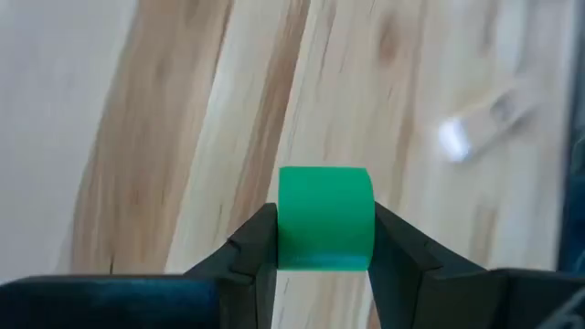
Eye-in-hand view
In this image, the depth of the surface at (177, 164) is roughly 14.9 centimeters.
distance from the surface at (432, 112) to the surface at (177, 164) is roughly 18.6 centimeters
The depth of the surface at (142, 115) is 14.2 centimeters.
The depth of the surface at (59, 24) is 12.9 centimeters.
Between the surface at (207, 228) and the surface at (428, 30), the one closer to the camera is the surface at (207, 228).
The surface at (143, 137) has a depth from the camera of 14.2 centimeters.
